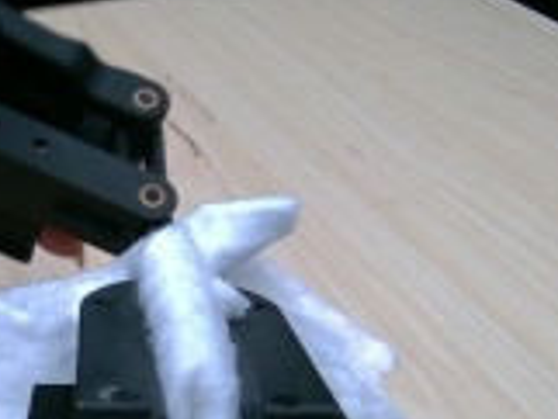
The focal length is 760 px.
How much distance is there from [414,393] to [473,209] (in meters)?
0.14

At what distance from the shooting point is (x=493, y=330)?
0.34 metres

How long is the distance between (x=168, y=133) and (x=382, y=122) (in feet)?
0.41

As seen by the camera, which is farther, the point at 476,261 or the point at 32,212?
the point at 476,261

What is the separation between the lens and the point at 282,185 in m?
0.39

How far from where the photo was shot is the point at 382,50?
54.5 cm

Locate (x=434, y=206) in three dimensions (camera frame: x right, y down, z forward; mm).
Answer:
(74, -1, 401)

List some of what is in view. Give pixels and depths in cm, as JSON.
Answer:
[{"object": "wipe", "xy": [195, 289], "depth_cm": 8.7}]

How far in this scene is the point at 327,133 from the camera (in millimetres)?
442

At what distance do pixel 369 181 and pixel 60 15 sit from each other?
0.25 meters

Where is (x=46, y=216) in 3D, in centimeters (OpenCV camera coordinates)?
(-4.5, 0.1, 14.2)

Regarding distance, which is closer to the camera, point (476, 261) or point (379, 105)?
point (476, 261)

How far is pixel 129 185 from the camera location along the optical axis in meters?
0.14

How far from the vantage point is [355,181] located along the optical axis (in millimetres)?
406

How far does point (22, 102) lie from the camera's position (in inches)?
6.29

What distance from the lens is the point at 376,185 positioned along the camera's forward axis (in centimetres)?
40.8

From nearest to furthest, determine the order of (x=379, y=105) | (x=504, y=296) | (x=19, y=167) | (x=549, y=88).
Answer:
(x=19, y=167), (x=504, y=296), (x=379, y=105), (x=549, y=88)
